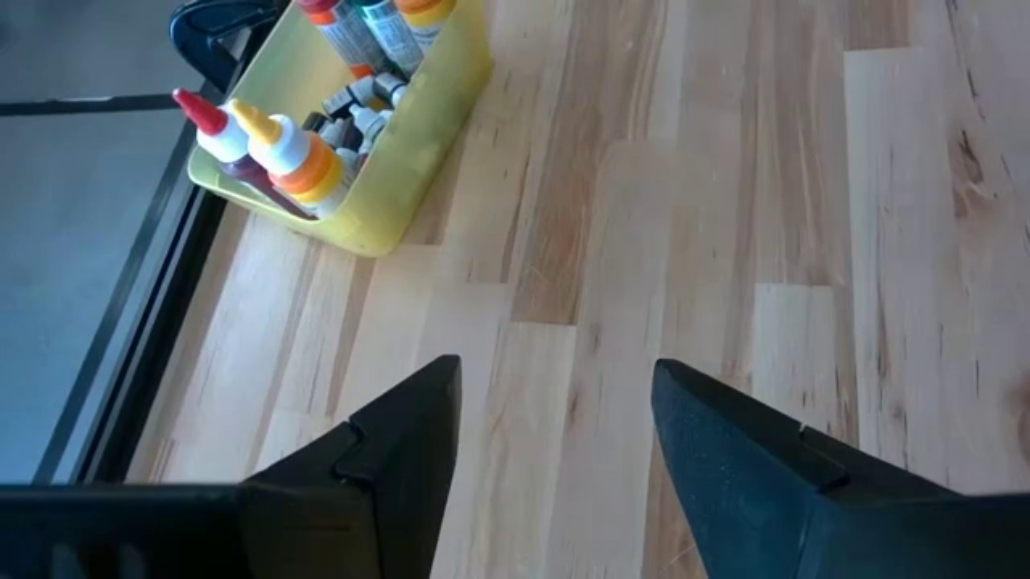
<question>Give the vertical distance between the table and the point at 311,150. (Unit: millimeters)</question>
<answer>82</answer>
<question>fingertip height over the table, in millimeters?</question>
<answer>162</answer>
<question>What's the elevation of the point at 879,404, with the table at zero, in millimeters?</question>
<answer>0</answer>
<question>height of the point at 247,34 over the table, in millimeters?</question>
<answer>19</answer>
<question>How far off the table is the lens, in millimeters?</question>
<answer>270</answer>
